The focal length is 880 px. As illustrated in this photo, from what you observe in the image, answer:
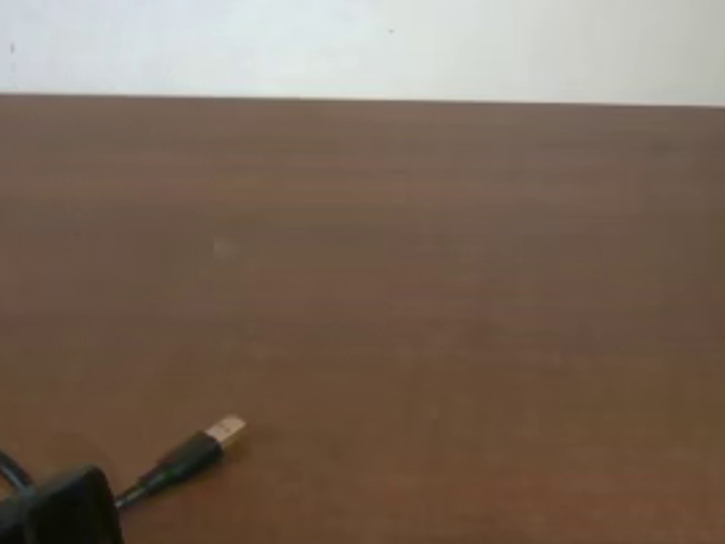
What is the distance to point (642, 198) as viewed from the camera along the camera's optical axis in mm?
482

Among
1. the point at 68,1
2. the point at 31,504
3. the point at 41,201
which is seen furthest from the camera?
the point at 68,1

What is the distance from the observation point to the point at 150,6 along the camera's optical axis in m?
0.622

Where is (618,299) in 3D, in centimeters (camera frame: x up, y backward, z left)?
(-1.3, -40.5, -12.1)

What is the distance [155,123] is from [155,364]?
0.262m

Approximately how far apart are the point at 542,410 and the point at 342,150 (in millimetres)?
268

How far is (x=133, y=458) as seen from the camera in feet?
1.168

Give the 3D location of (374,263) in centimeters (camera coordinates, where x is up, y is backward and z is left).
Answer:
(0.5, -45.1, -0.8)

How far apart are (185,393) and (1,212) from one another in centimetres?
20.9

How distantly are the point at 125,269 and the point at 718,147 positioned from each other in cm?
35.2

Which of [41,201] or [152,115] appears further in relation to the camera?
[152,115]

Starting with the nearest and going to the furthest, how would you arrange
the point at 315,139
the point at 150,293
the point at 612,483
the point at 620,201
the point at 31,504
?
the point at 31,504 < the point at 612,483 < the point at 150,293 < the point at 620,201 < the point at 315,139

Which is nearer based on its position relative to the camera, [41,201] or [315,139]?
[41,201]

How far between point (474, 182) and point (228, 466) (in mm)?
237

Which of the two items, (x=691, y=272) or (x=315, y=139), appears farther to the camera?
(x=315, y=139)

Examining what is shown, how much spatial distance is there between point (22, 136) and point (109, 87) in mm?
75

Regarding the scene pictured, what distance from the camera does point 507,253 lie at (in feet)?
1.472

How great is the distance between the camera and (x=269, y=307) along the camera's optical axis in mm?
430

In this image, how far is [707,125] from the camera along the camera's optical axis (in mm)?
555

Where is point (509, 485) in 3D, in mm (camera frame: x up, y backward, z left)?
(-77, -320, -54)

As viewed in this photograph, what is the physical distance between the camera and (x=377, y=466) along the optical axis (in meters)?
0.336

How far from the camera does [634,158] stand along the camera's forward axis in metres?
0.525

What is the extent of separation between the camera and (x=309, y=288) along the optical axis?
0.440 meters
